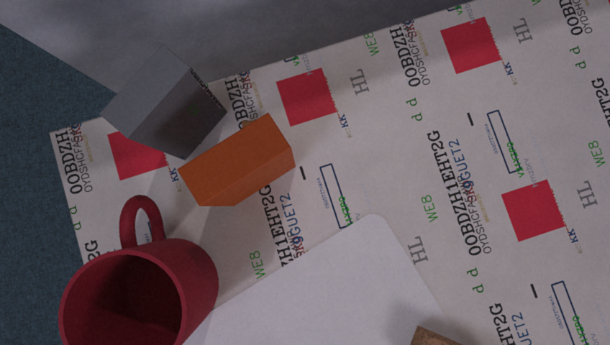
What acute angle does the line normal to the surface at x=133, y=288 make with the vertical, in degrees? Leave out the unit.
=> 0
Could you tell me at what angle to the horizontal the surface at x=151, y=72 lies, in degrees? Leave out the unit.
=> 0
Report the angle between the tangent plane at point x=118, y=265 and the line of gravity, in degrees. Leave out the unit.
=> 0
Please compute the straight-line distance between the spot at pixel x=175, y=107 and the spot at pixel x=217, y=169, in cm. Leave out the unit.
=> 5.8
